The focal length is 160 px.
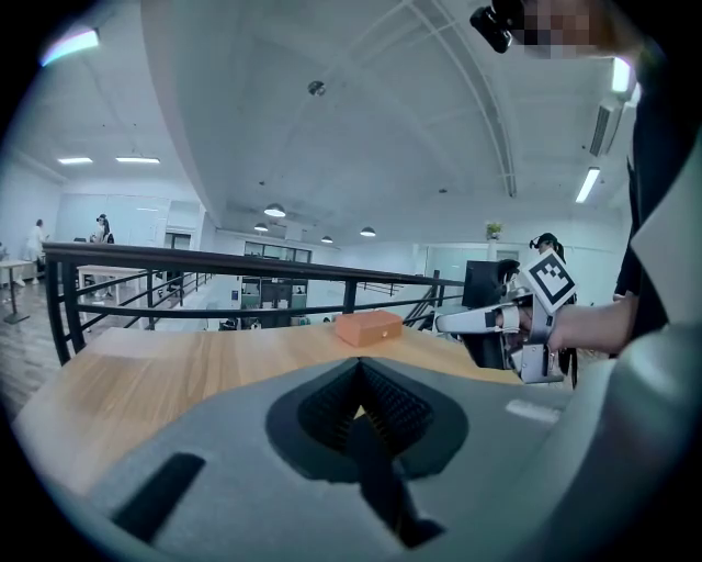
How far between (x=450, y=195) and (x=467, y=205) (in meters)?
0.58

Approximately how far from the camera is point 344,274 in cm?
91.2

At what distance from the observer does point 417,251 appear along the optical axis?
6.06 metres

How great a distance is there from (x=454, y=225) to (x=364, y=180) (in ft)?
9.78

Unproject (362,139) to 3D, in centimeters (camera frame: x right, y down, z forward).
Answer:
(11.7, -273.5, 272.4)

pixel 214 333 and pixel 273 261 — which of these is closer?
pixel 214 333

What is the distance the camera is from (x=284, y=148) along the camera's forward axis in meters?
2.94

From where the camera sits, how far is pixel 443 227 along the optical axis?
474.1 centimetres

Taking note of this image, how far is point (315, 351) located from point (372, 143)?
3.77m

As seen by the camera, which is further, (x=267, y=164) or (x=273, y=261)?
(x=267, y=164)

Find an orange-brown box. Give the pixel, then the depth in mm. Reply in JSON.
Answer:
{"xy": [368, 328], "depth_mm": 550}

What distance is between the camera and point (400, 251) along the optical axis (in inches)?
246.19

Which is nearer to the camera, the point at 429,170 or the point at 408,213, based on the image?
the point at 429,170

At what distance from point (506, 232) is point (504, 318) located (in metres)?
5.39

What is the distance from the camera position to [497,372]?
0.38 metres

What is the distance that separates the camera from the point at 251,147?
2744mm

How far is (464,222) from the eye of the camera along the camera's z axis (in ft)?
13.93

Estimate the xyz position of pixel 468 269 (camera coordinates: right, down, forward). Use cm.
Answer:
(115.4, -8.2, 151.0)
